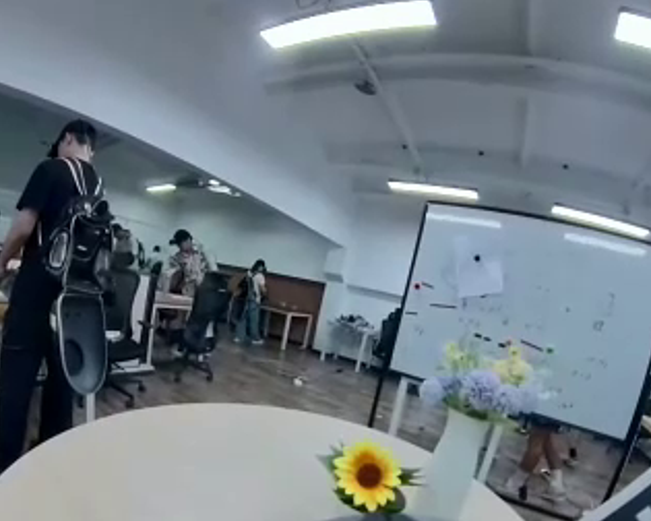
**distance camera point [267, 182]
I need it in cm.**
401.7 cm

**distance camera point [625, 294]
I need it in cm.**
93.3 cm

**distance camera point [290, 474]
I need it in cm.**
53.0 cm

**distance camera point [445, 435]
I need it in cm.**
43.0 cm

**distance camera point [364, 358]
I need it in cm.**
456.4 cm

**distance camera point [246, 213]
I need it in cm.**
544.3 cm

